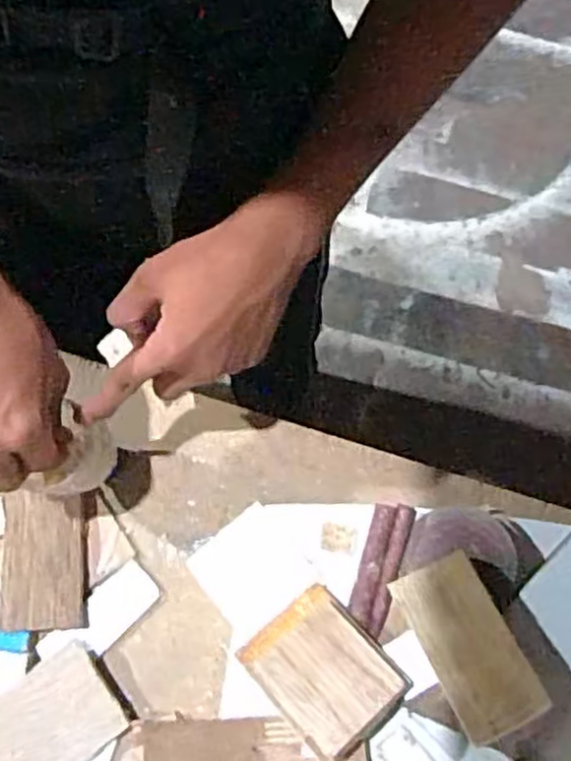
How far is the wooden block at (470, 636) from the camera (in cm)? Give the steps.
Endpoints: (427, 564), (518, 733)
Real span ≈ 12.8 cm
Apparent span = √((518 - 427)² + (733 - 564)²) = 192 px
Focal length ≈ 730 px
Depth = focal length · real span / apparent span = 730 · 12.8 / 192 = 48.7 cm
